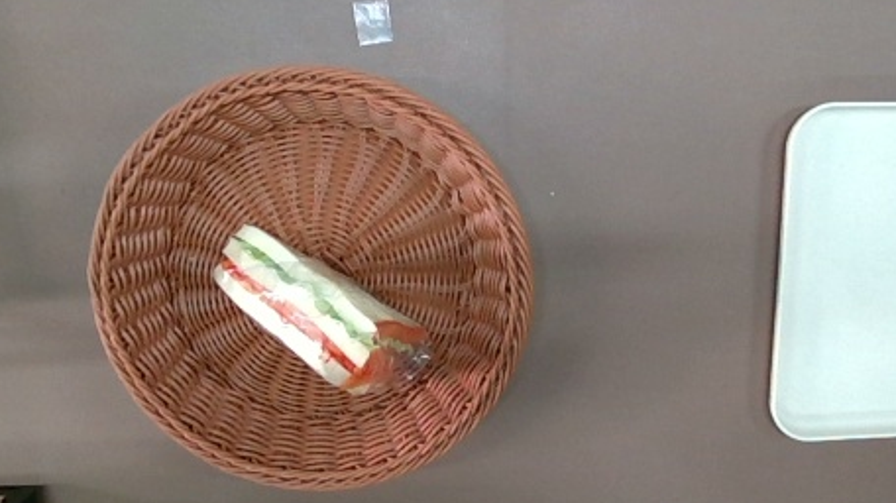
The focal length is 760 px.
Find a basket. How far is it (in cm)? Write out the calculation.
Pixel: (158, 344)
Edges: (89, 279), (531, 279)
Size in pixels = 531 - 89 = 442 px
Real size: about 29.6 cm
Depth = focal length * real size / size in pixels = 760 * 29.6 / 442 = 50.9 cm
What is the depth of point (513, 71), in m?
0.547
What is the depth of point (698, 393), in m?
0.602
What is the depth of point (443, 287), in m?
0.559
